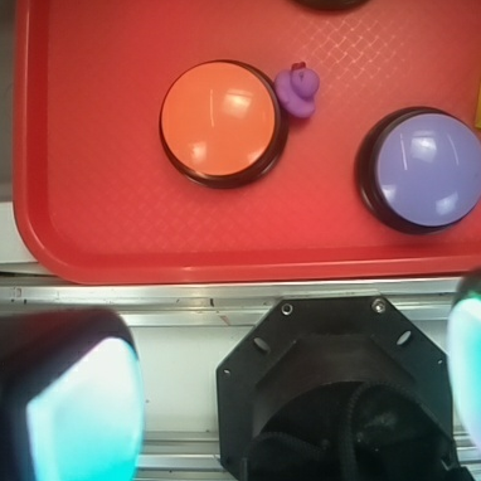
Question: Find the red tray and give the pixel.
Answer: (145, 231)

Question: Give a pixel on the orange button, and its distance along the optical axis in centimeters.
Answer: (223, 124), 25.5 cm

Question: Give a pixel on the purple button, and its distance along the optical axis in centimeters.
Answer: (423, 168), 25.8 cm

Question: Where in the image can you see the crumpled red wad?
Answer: Can't see any crumpled red wad

